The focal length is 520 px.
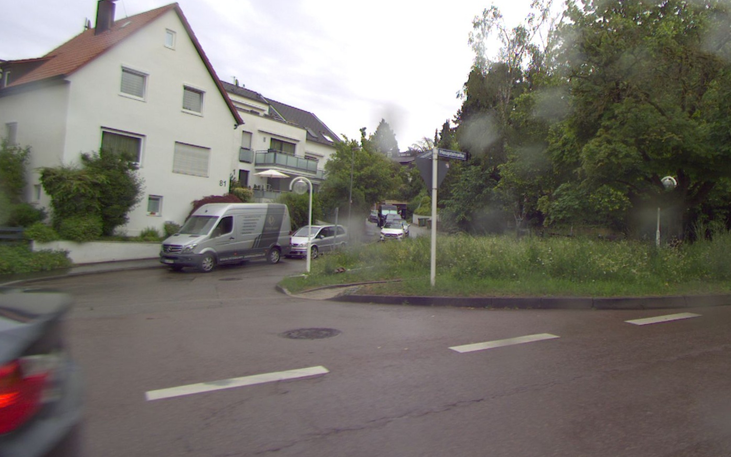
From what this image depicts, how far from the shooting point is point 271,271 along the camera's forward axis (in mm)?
18916

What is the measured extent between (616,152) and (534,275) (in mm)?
3245

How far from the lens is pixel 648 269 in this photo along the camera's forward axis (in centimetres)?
907

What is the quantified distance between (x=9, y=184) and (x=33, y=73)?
4.64 metres

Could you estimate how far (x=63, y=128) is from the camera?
2188 cm

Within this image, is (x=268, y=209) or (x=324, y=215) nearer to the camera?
(x=268, y=209)

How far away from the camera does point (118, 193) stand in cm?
2209

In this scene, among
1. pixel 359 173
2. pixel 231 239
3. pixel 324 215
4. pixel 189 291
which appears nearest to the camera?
pixel 189 291

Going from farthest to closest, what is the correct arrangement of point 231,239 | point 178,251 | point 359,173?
point 359,173, point 231,239, point 178,251

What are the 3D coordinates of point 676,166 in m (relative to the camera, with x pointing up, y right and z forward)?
(1.34, 7.00, 11.09)

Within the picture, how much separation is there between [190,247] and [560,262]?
1448 cm

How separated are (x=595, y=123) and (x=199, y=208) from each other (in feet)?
50.7

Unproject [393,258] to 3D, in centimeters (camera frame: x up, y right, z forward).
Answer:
(-86, 84, 1530)

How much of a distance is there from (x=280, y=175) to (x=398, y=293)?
115ft

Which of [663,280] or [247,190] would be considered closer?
[663,280]

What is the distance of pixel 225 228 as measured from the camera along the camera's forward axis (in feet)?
69.6

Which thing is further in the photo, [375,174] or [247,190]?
[375,174]

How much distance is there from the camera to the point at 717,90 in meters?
9.35

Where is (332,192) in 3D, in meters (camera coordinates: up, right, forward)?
(2.55, -2.36, 38.07)

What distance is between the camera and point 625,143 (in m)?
9.90

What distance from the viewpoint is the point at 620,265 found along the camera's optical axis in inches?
374

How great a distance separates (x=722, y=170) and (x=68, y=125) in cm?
2303

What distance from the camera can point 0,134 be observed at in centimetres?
2294
